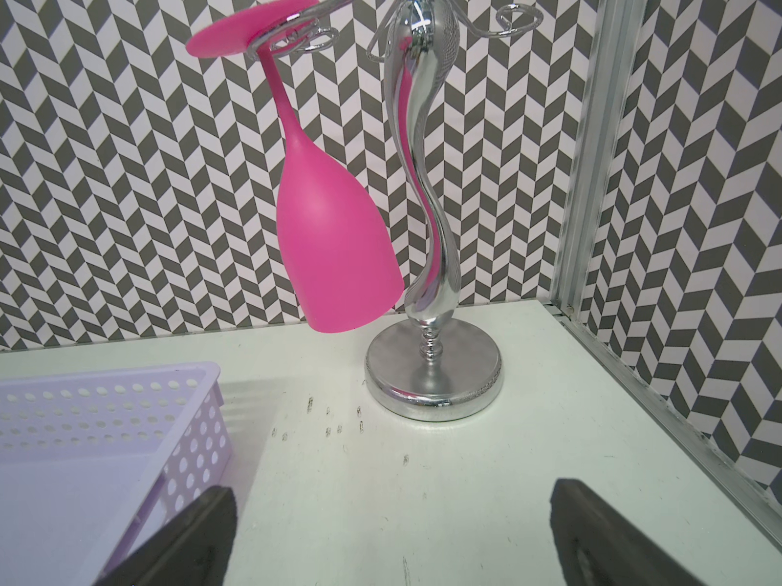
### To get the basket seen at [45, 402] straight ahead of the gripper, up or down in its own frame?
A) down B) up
A)

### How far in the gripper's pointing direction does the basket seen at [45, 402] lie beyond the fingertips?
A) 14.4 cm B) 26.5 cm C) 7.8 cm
A)

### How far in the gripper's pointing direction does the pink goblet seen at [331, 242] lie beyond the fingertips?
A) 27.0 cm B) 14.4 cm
B)

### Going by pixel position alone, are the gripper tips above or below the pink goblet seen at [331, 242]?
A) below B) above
A)

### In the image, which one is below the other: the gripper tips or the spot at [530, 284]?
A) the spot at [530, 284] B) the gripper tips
B)

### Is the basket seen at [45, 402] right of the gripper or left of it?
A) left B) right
A)

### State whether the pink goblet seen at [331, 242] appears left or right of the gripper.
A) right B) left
B)

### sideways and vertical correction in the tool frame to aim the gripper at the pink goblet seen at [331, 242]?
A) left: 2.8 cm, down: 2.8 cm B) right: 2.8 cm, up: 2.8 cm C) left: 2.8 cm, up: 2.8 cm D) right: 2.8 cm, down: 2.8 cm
C)

